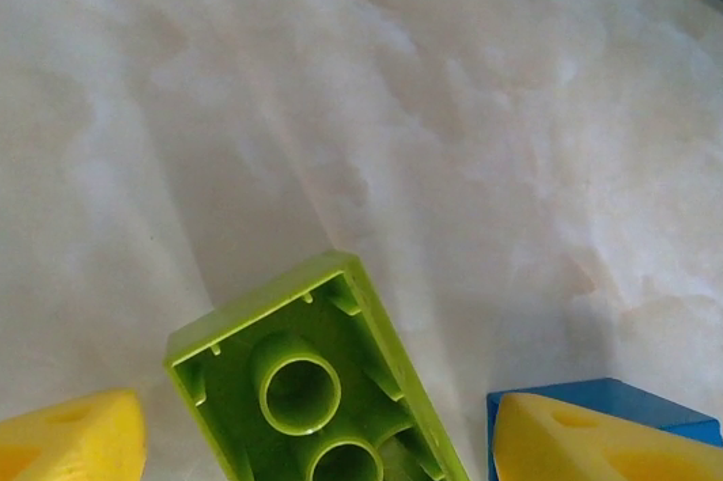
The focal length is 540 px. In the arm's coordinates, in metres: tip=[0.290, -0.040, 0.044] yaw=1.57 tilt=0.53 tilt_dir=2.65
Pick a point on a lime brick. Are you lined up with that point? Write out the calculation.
Lime brick: pixel (325, 424)
Going straight down, the gripper lands at: (320, 418)
Error right in the image: about -0.001 m
Error up in the image: about 0.002 m
Image right, in the arm's axes = (cos(yaw), sin(yaw)) = (cos(1.57), sin(1.57)) = (0.001, 1.000)
Image up, in the arm's axes = (-sin(yaw), cos(yaw)) = (-1.000, 0.001)
Move = error right * image right + error up * image up = -0.001 * (0.001, 1.000) + 0.002 * (-1.000, 0.001) = (-0.002, -0.001) m
Target = tip + move = (0.290, -0.040) + (-0.002, -0.001) = (0.288, -0.041) m
Distance to move = sqrt((-0.002)^2 + (-0.001)^2) = 0.002 m
Lined up (within 0.02 m)? 0.002 < 0.02, so yes
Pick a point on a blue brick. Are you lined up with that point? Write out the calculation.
Blue brick: pixel (610, 400)
Going straight down, the gripper lands at: (320, 418)
Error right in the image: about 0.080 m
Error up in the image: about -0.009 m (measured parallel to the ground, though from here the point appears above the landing spot)
Image right, in the arm's axes = (cos(yaw), sin(yaw)) = (cos(1.57), sin(1.57)) = (0.001, 1.000)
Image up, in the arm's axes = (-sin(yaw), cos(yaw)) = (-1.000, 0.001)
Move = error right * image right + error up * image up = 0.080 * (0.001, 1.000) + (-0.009) * (-1.000, 0.001) = (0.009, 0.080) m
Target = tip + move = (0.290, -0.040) + (0.009, 0.080) = (0.299, 0.040) m
Distance to move = sqrt(0.009^2 + 0.080^2) = 0.081 m
Lined up (within 0.02 m)? 0.081 >= 0.02, so no
